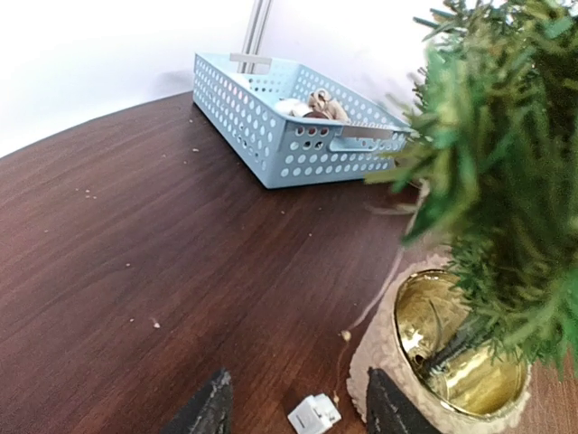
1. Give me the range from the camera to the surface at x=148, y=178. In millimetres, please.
Somewhere near 270 millimetres.
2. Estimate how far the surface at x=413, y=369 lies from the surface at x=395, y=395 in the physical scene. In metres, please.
Roughly 0.050 metres.
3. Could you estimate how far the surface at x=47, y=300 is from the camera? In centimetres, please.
That's 14.7 centimetres.
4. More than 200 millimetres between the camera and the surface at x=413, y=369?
No.
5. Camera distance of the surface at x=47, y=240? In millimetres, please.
Estimated at 179 millimetres.
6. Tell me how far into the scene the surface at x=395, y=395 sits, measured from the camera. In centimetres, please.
Around 7.2 centimetres.
